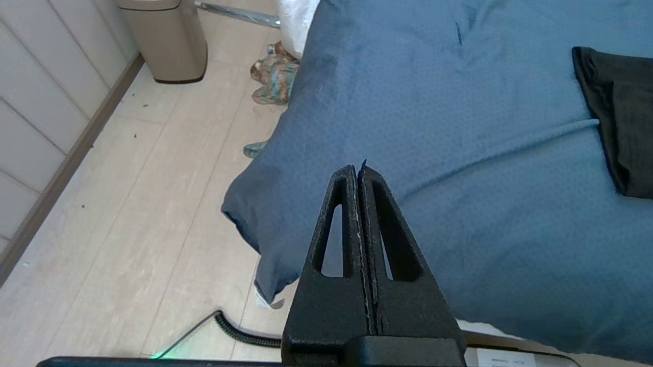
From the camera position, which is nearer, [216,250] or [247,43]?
[216,250]

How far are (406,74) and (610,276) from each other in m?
0.30

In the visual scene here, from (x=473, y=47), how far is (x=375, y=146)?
0.21 meters

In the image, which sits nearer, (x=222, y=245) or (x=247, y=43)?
(x=222, y=245)

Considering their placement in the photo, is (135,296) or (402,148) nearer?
(402,148)

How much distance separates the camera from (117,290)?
831mm

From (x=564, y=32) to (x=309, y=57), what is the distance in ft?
1.16

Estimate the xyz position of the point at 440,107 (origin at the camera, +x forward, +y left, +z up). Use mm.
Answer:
(356, -122, 83)

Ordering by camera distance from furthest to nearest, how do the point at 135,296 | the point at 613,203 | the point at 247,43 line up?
the point at 247,43 → the point at 135,296 → the point at 613,203

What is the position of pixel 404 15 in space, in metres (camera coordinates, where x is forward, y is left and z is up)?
(0.433, -0.103, 0.221)

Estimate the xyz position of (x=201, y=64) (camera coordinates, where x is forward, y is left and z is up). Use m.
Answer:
(1.177, 0.441, 0.427)

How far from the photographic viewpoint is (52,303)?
80.4cm

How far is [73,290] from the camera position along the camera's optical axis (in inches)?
32.38

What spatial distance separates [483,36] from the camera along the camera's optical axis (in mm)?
429

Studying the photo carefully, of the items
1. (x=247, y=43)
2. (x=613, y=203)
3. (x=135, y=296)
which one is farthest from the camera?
(x=247, y=43)

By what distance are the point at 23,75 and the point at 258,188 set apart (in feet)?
2.49

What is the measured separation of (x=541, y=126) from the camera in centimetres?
35.8

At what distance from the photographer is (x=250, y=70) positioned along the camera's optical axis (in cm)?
124.7

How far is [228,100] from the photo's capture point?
1185 mm

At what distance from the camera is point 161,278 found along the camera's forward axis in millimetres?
854

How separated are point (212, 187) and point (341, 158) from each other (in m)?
0.76

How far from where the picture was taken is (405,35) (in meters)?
0.40

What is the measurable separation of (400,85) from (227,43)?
1191mm
